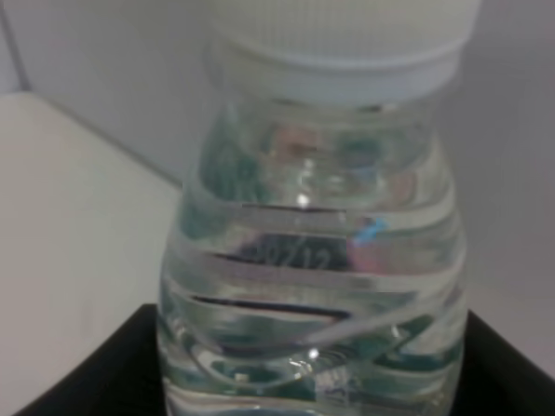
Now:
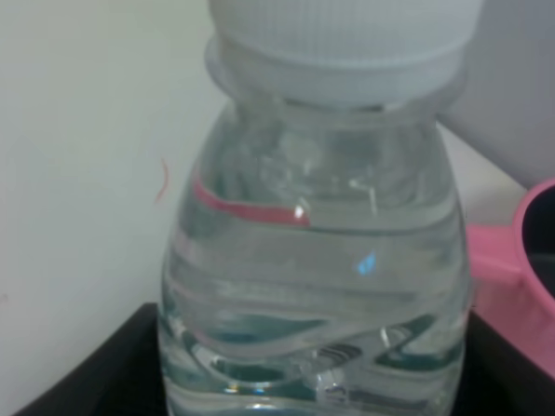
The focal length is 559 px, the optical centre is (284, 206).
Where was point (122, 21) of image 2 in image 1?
[56, 207]
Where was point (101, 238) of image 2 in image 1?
[53, 365]
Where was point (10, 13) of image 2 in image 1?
out of view
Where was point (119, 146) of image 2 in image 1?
[61, 300]
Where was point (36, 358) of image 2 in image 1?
out of view
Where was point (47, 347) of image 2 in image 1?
out of view
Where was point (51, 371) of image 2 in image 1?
out of view
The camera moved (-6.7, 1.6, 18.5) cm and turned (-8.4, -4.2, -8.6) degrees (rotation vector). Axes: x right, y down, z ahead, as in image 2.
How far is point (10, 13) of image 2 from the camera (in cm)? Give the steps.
Same point in image 1: out of view, so can't triangulate
Estimated depth ≈ 40.7 cm
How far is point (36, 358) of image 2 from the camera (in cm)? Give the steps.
Same point in image 1: out of view, so can't triangulate
Estimated depth ≈ 23.8 cm
